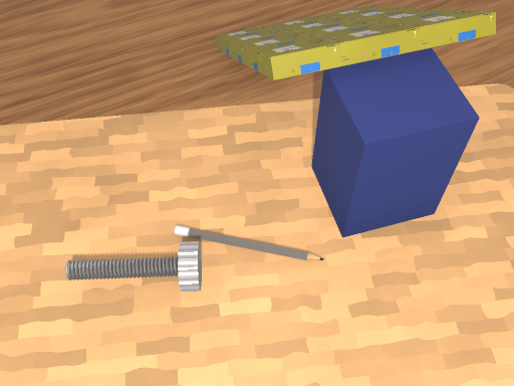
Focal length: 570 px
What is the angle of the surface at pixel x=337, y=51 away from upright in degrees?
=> About 35 deg.
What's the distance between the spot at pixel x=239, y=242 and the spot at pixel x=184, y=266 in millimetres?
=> About 61 millimeters.
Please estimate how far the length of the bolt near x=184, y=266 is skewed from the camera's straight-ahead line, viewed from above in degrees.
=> About 88 deg.
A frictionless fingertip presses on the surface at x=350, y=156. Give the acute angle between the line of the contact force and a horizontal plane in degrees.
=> About 0 deg.
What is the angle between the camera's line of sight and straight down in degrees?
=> About 35 deg.
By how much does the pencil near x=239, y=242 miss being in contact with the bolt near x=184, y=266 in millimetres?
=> About 16 millimeters.
